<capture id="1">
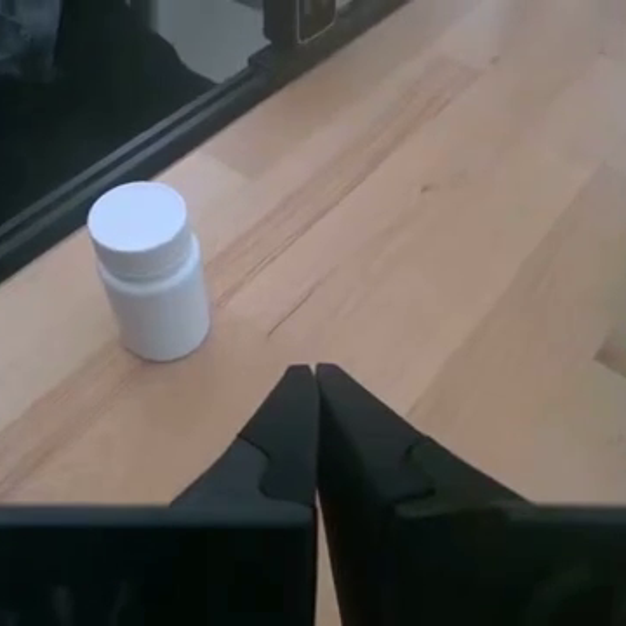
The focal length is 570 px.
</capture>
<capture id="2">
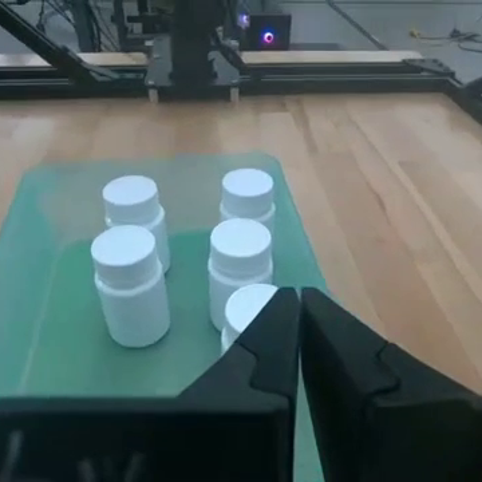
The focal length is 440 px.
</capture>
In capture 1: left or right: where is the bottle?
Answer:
left
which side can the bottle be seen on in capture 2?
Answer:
left
